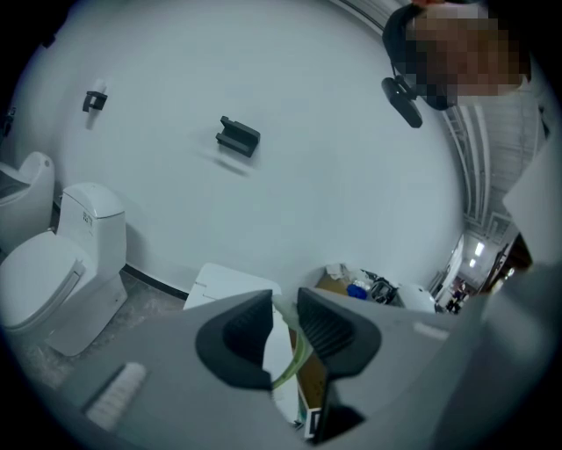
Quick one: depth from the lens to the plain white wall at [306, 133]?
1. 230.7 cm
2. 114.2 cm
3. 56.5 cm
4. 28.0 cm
3
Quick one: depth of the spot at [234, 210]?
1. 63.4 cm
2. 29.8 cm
1
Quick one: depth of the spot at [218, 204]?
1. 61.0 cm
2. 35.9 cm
1
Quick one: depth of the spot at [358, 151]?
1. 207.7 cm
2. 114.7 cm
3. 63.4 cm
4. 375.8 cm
3
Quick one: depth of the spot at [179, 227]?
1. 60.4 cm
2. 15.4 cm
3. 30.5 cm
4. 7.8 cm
1
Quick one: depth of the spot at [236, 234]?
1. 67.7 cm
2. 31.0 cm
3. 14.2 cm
1
